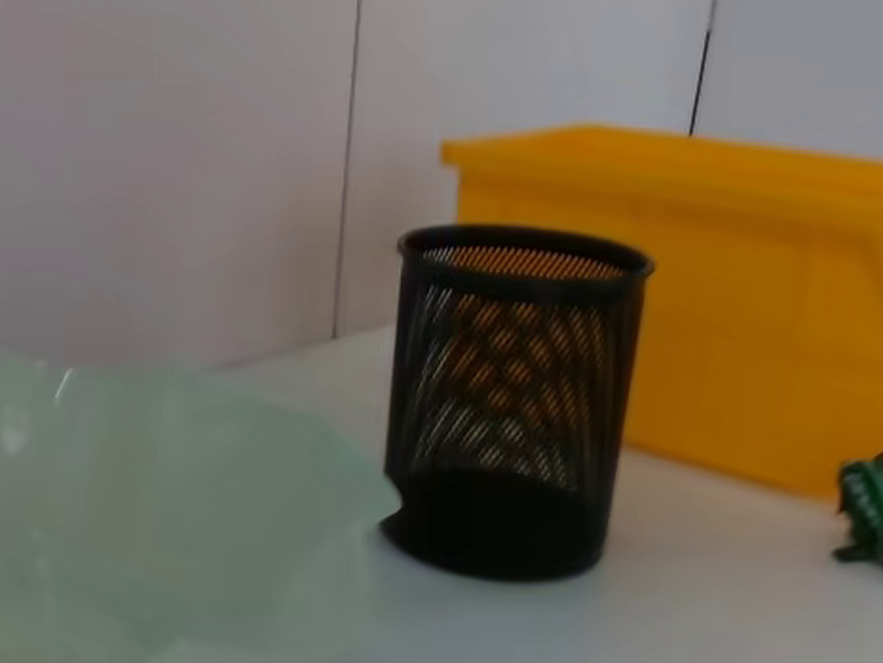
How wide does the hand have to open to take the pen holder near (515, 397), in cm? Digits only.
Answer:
7.6
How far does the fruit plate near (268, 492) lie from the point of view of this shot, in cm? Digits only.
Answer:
36.3
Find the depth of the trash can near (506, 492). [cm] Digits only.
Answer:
37.0
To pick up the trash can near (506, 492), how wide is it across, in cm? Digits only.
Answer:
7.5
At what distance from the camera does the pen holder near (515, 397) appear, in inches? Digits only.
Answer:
14.2
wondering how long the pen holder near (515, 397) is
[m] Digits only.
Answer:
0.129
